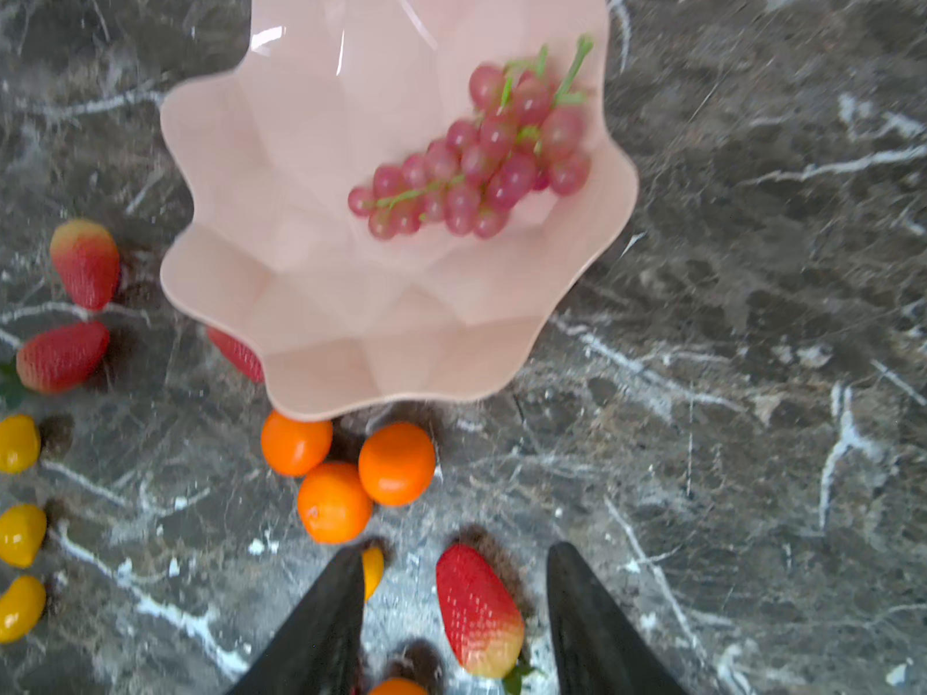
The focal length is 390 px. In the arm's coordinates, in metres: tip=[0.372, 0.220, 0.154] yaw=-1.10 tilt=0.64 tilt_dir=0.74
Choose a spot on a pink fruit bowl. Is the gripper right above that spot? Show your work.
Pink fruit bowl: at (365, 319)
Where the gripper would land: (499, 469)
Offset right in the picture ≈ -0.078 m
Offset up in the picture ≈ 0.083 m
Picture right, in the arm's axes = (cos(yaw), sin(yaw)) = (cos(-1.10), sin(-1.10)) = (0.454, -0.891)
Picture up, in the arm's axes = (-sin(yaw), cos(yaw)) = (0.891, 0.454)
Move = offset right × picture right + offset up × picture up = -0.078 × (0.454, -0.891) + 0.083 × (0.891, 0.454) = (0.039, 0.107) m
Target = tip + move = (0.372, 0.220) + (0.039, 0.107) = (0.411, 0.327) m
Distance to move = √(0.039² + 0.107²) = 0.114 m
Lined up (within 0.02 m)? 0.114 ≥ 0.02, so no
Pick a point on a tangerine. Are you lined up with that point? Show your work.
Tangerine: at (396, 454)
Where the gripper would land: (499, 469)
Offset right in the picture ≈ -0.052 m
Offset up in the picture ≈ 0.010 m
Picture right, in the arm's axes = (cos(yaw), sin(yaw)) = (cos(-1.10), sin(-1.10)) = (0.454, -0.891)
Picture up, in the arm's axes = (-sin(yaw), cos(yaw)) = (0.891, 0.454)
Move = offset right × picture right + offset up × picture up = -0.052 × (0.454, -0.891) + 0.010 × (0.891, 0.454) = (-0.015, 0.051) m
Target = tip + move = (0.372, 0.220) + (-0.015, 0.051) = (0.357, 0.271) m
Distance to move = √((-0.015)² + 0.051²) = 0.053 m
Lined up (within 0.02 m)? 0.053 ≥ 0.02, so no
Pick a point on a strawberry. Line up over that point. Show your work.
Strawberry: at (83, 247)
Where the gripper would land: (499, 469)
Offset right in the picture ≈ -0.283 m
Offset up in the picture ≈ 0.137 m
Picture right, in the arm's axes = (cos(yaw), sin(yaw)) = (cos(-1.10), sin(-1.10)) = (0.454, -0.891)
Picture up, in the arm's axes = (-sin(yaw), cos(yaw)) = (0.891, 0.454)
Move = offset right × picture right + offset up × picture up = -0.283 × (0.454, -0.891) + 0.137 × (0.891, 0.454) = (-0.006, 0.314) m
Target = tip + move = (0.372, 0.220) + (-0.006, 0.314) = (0.366, 0.534) m
Distance to move = √((-0.006)² + 0.314²) = 0.314 m
Lined up already (within 0.02 m)? 0.314 ≥ 0.02, so no
